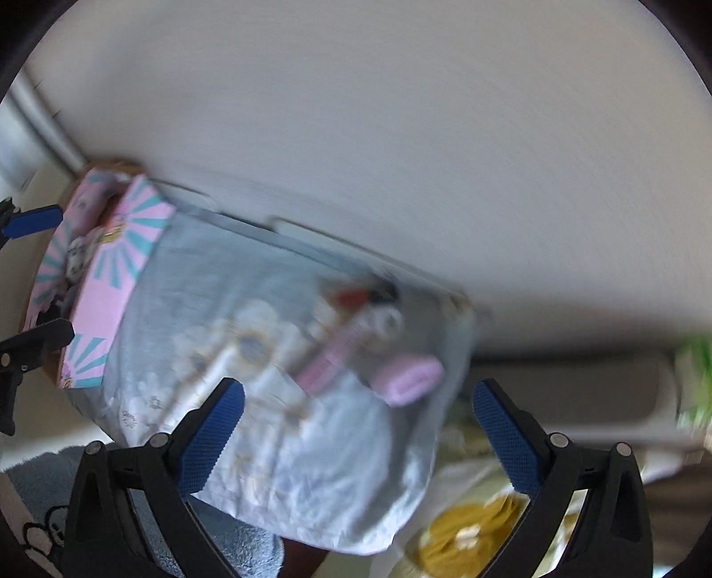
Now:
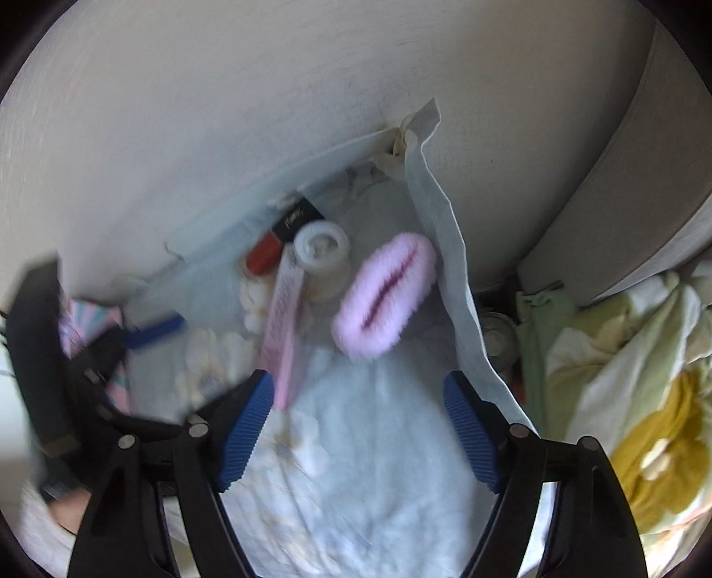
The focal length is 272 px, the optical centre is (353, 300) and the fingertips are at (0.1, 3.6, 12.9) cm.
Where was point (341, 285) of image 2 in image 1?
[384, 350]
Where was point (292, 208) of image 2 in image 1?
[387, 286]
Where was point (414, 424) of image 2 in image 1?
[377, 438]
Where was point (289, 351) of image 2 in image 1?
[336, 367]
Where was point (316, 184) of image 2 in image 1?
[408, 285]
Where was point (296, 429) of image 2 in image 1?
[310, 409]
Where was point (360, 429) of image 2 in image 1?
[348, 427]
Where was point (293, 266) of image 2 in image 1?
[368, 324]
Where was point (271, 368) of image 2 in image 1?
[318, 370]
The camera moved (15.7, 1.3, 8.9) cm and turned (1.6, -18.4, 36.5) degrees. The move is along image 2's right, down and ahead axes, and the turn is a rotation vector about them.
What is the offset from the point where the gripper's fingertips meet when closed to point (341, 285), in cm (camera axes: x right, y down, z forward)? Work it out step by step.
Same point in image 1: (384, 350)
Lens distortion: small
With the camera's turn undone = (384, 350) rotated by (-1.6, 18.4, -36.5) degrees = (504, 303)
Parallax in x = 504 - 341 = 163 px
Pixels from centre = 504 - 353 = 151 px
Depth = (focal length * move right - pixels from centre * move ahead) / parallax = (272 * 15.7 - 151 * 8.9) / 163 = (4270.4 - 1343.9) / 163 = 2926.5 / 163 = 18.0 cm
Right of the camera = (x - centre x) * depth / focal length = (341 - 353) * 18.0 / 272 = -0.8 cm
Down from the camera = (y - centre y) * depth / focal length = (285 - 300) * 18.0 / 272 = -1.0 cm
From the fingertips = (right, down, depth) - fingertips = (-0.8, -1.0, 18.0) - (0.1, 3.6, 12.9) = (-0.9, -4.6, 5.1) cm
Would the fingertips close on that exact spot? no
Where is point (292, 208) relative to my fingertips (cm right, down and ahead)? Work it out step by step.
Same point in image 1: (387, 286)
Lens distortion: small
With the camera's turn undone = (387, 286) rotated by (-1.6, 18.4, -36.5) degrees = (462, 245)
Parallax in x = 462 - 292 = 170 px
Pixels from centre = 462 - 353 = 109 px
Depth = (focal length * move right - pixels from centre * move ahead) / parallax = (272 * 15.7 - 109 * 8.9) / 170 = (4270.4 - 970.1) / 170 = 3300.3 / 170 = 19.4 cm
Right of the camera: about -4.6 cm
Down from the camera: about -7.0 cm
From the fingertips = (right, down, depth) - fingertips = (-4.6, -7.0, 19.4) - (0.1, 3.6, 12.9) = (-4.7, -10.6, 6.5) cm
Would the fingertips close on that exact spot? no
